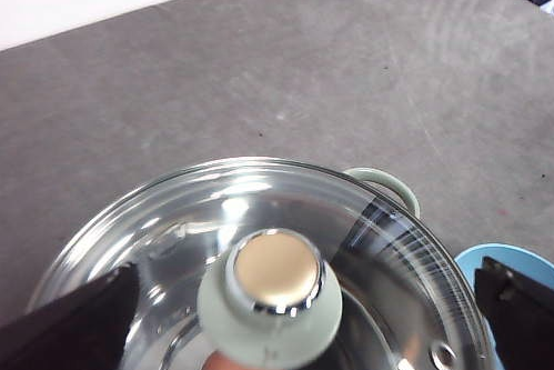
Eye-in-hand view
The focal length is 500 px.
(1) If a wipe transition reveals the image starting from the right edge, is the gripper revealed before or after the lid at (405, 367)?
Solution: after
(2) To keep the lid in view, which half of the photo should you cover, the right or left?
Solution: left
